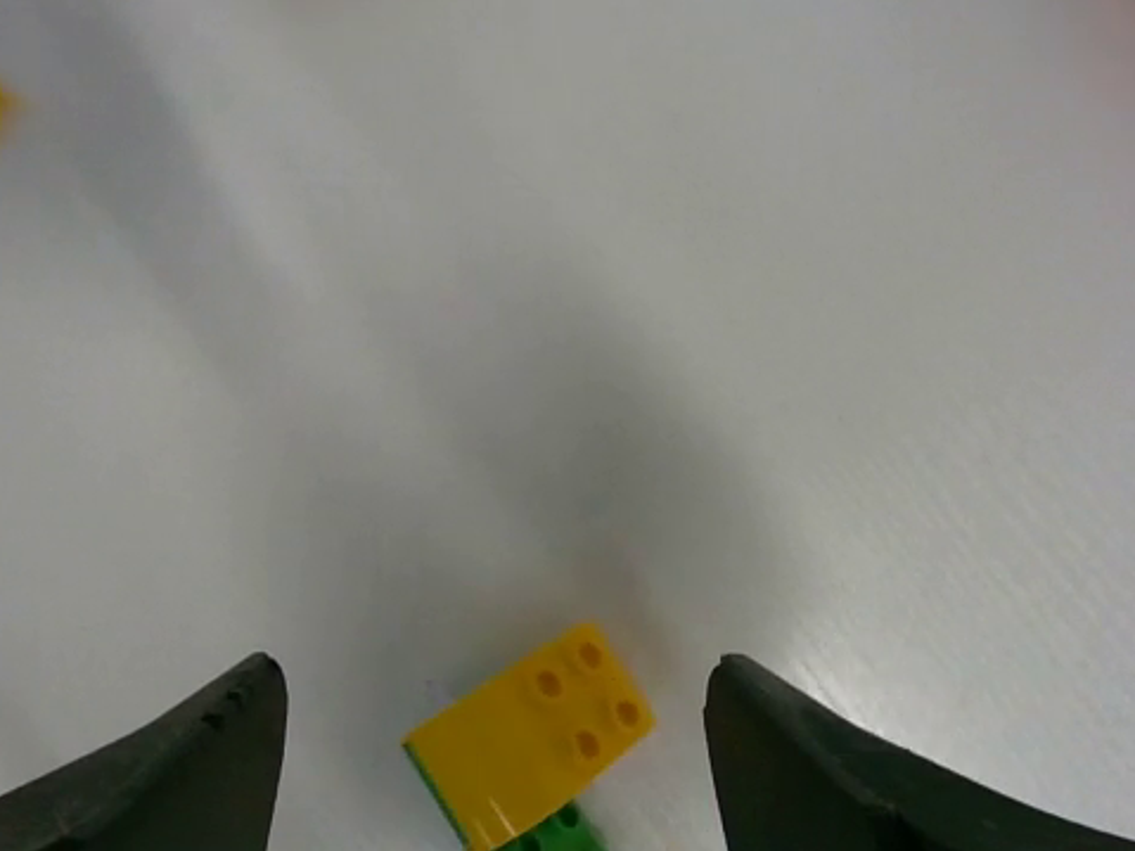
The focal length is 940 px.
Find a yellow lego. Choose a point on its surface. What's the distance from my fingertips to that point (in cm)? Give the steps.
Where the fingertips would meet: pixel (494, 681), depth ~ 14.9 cm
Yellow lego: pixel (513, 752), depth ~ 20.3 cm
Forward = object depth - fingertip depth = 20.3 - 14.9 = 5.4 cm
Right of the fingertips ~ 0.3 cm
Down from the fingertips ~ 2.4 cm
Total distance = sqrt(forward**2 + right**2 + down**2) = sqrt(5.4**2 + 0.3**2 + 2.4**2) = 5.9 cm
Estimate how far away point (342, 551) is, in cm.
26.7
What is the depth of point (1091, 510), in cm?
23.1
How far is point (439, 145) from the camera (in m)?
0.265
